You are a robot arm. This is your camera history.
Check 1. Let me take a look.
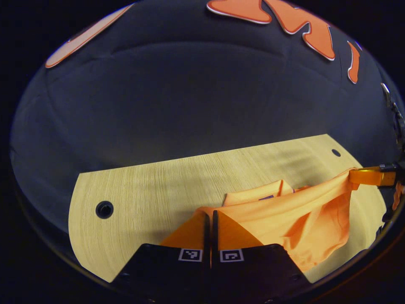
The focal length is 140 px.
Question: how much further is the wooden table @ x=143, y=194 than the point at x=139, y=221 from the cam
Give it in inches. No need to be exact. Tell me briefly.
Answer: 2 inches more distance.

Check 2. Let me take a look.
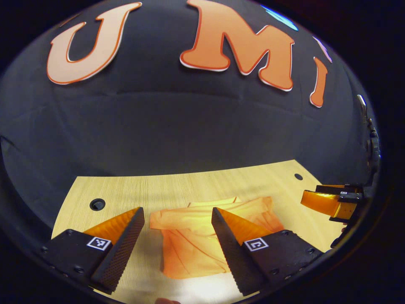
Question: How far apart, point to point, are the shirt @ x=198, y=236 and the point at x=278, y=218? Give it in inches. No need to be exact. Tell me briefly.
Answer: Roughly 10 inches.

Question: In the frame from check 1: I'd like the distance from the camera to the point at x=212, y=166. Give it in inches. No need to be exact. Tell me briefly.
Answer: Around 14 inches.

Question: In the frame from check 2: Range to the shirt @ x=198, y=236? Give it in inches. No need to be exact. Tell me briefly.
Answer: About 10 inches.

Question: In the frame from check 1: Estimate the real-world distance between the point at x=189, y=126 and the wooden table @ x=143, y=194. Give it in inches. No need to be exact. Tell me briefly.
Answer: My estimate is 8 inches.

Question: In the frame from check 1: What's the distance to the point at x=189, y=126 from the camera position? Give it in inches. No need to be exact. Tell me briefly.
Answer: Depth: 12 inches.

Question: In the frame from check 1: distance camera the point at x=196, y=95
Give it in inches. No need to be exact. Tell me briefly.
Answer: Its depth is about 9 inches.

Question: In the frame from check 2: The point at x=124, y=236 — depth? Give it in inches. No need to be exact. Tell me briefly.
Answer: It's about 3 inches away.

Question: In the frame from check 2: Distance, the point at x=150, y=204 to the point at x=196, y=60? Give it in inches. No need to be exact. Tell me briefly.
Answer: I'd say 17 inches.

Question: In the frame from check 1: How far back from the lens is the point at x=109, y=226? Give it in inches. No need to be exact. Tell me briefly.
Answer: I'd estimate 8 inches.

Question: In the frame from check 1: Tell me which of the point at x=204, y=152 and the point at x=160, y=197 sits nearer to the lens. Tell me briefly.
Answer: the point at x=160, y=197

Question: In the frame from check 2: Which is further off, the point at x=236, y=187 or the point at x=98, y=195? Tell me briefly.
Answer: I think the point at x=236, y=187.

